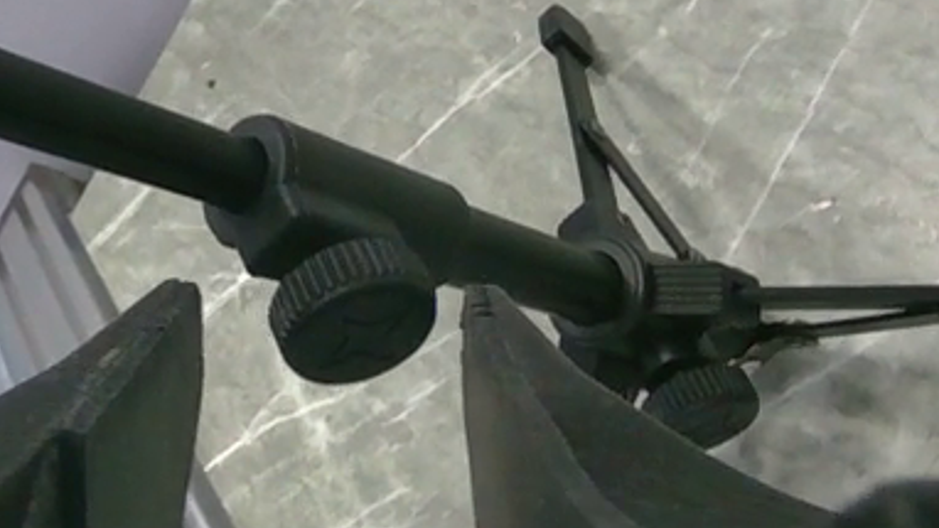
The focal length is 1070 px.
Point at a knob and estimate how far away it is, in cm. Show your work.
Location: (352, 305)
Opposite edges: (279, 347), (428, 273)
Apparent size = √((428 - 279)² + (347 - 273)²) = 166 px
Real size ≈ 2.2 cm
Distance = focal length · real size / apparent size = 1070 · 2.2 / 166 = 14.2 cm
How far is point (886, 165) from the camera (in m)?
0.244
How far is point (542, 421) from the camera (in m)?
0.093
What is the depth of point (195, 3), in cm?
48.2
